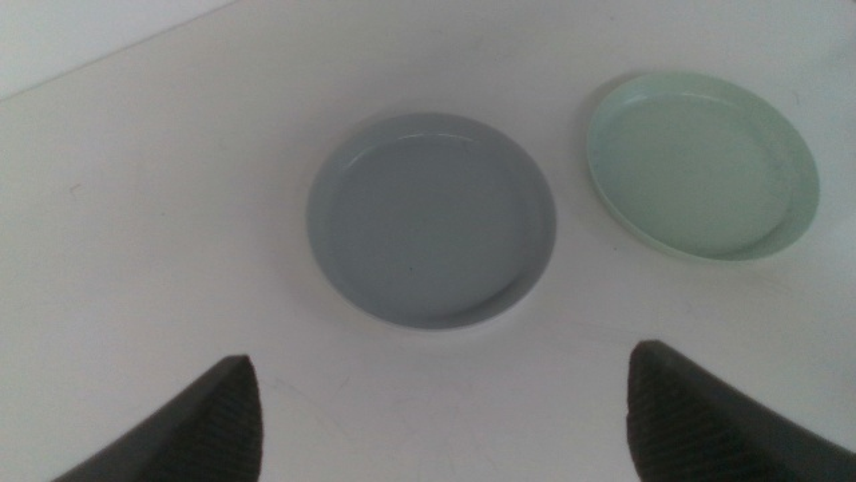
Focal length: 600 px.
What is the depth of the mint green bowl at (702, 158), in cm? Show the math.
True size ≈ 19.4 cm
Edge pixels: (588, 136), (818, 196)
Size in the image = sqrt((818 - 588)^2 + (196 - 136)^2) = 238 px
Depth = focal length * true size / size in the image = 600 * 19.4 / 238 = 48.9 cm
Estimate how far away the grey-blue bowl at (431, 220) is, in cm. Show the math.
True size ≈ 19.4 cm
Edge pixels: (306, 220), (555, 220)
Size in the image = 555 - 306 = 249 px
Depth = focal length * true size / size in the image = 600 * 19.4 / 249 = 46.7 cm
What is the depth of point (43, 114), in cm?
52.1
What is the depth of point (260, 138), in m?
0.535
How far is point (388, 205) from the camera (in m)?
0.495
